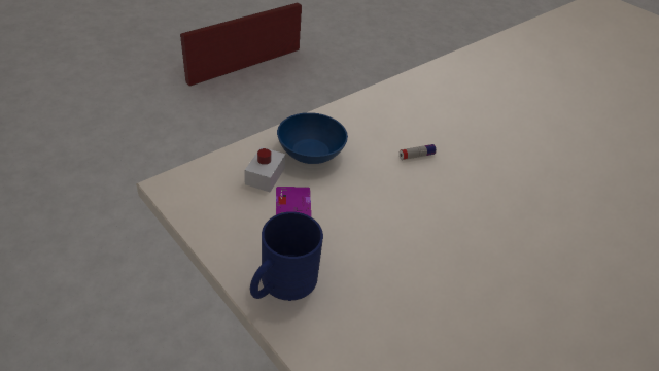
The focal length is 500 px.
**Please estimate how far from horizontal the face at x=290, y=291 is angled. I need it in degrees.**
90

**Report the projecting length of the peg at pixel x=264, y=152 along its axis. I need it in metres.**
0.015

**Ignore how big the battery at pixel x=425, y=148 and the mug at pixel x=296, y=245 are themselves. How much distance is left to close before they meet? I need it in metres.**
0.276

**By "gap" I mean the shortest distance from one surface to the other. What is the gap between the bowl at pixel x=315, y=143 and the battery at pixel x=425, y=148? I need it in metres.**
0.099

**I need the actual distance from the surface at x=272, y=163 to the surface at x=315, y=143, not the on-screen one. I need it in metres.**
0.117

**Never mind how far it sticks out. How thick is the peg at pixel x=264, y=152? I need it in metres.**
0.022

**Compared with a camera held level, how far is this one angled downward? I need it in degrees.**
43

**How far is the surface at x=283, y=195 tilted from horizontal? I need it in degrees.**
0

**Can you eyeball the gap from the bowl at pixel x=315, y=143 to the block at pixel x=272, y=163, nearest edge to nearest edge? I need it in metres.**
0.005

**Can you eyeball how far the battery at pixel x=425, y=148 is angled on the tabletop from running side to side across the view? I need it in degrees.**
20

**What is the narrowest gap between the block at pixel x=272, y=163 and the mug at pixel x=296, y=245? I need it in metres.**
0.126

